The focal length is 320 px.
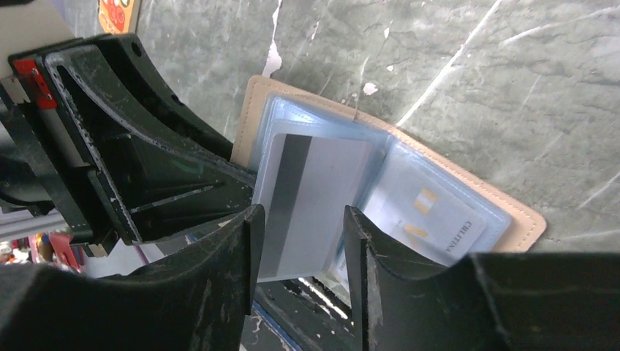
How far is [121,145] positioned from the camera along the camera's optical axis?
0.506 ft

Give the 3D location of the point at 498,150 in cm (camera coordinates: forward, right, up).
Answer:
(13.6, 7.9, 1.0)

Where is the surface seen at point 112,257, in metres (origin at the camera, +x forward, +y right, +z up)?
(0.536, -0.347, -0.142)

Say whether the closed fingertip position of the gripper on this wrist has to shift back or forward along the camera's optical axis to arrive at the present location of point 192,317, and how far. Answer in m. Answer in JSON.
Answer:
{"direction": "back", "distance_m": 0.079}

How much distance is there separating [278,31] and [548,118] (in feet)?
0.53

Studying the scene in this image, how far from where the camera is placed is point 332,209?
171mm

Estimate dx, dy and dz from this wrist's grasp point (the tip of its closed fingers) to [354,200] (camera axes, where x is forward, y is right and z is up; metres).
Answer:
(0.026, 0.027, 0.004)

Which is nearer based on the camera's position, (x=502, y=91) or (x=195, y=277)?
(x=195, y=277)

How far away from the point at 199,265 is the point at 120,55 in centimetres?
13.5

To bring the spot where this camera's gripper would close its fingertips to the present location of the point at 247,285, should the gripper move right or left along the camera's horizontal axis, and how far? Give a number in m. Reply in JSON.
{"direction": "left", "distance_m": 0.021}

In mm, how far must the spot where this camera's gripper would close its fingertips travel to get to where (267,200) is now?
18

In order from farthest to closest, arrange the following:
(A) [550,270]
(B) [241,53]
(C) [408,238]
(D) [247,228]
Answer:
(B) [241,53] → (C) [408,238] → (D) [247,228] → (A) [550,270]

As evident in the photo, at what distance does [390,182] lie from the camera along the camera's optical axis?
170mm

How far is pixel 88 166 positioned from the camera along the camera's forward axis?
0.15 meters

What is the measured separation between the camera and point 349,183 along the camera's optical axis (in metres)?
0.17

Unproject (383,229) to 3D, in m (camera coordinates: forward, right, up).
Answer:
(0.176, 0.038, -0.031)

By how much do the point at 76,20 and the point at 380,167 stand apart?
0.55 meters

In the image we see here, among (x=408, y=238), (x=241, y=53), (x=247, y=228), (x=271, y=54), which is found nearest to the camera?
(x=247, y=228)

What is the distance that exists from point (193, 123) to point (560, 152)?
17.6cm

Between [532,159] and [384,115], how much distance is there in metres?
0.07

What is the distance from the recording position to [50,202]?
16.8 cm

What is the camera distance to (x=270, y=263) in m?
0.17

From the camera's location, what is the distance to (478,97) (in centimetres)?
13.8

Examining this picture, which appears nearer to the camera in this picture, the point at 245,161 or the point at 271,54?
the point at 245,161

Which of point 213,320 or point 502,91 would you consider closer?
point 213,320

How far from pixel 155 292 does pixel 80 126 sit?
11.7cm

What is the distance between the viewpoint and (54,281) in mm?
37
